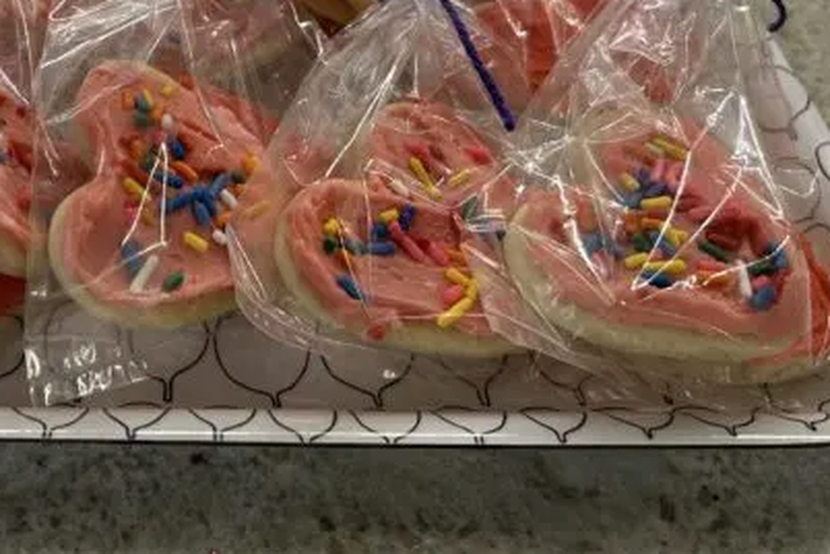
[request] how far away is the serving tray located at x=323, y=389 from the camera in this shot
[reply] Depth: 41.8 centimetres.
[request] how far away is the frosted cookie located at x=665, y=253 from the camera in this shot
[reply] Depth: 41.6 centimetres.
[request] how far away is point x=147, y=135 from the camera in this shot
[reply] Depth: 44.0 centimetres.
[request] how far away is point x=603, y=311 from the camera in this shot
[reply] Depth: 40.8 centimetres.
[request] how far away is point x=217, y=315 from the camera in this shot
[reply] Depth: 42.2 centimetres.
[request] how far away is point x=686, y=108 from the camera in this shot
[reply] Depth: 45.8 centimetres.
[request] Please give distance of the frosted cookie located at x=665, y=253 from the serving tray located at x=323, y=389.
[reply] roughly 8.3 centimetres
